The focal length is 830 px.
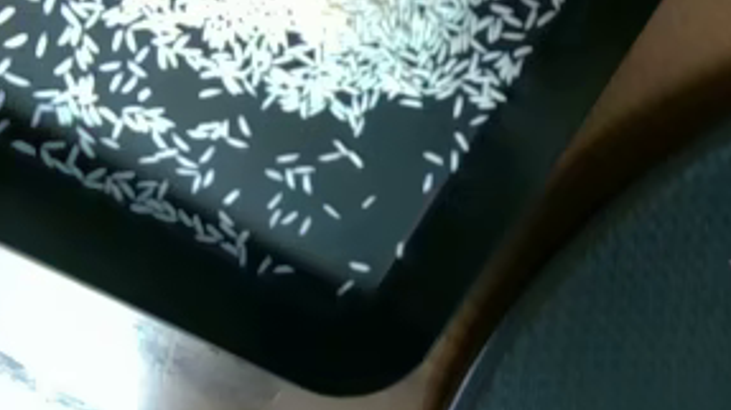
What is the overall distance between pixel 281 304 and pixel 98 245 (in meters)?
0.057

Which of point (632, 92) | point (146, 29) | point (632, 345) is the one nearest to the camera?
point (146, 29)

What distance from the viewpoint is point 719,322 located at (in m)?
0.281

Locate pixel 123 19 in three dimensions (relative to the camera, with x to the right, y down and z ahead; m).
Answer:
(-0.067, -0.052, 0.236)

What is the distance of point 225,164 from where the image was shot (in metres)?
0.251

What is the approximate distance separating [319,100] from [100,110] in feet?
0.206

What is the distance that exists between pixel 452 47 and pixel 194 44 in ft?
0.246

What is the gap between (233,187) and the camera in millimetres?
253

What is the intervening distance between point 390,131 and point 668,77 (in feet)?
0.301

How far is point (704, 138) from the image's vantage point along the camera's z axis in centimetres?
26.0

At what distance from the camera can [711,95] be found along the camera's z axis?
0.262 m

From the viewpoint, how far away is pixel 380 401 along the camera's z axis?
0.927ft

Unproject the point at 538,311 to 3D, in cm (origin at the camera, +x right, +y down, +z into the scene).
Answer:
(5.8, 3.5, 27.1)

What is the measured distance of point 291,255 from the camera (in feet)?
0.858

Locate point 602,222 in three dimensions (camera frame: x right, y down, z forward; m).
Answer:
(0.077, 0.006, 0.264)

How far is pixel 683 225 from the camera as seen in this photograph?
268mm

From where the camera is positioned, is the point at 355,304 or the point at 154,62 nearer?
the point at 154,62

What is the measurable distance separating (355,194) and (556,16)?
0.082m

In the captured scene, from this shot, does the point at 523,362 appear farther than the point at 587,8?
Yes

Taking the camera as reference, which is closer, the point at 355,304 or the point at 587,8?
the point at 587,8

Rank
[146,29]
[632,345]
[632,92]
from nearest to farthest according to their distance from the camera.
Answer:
1. [146,29]
2. [632,92]
3. [632,345]

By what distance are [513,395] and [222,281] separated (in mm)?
105

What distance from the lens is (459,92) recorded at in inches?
9.89
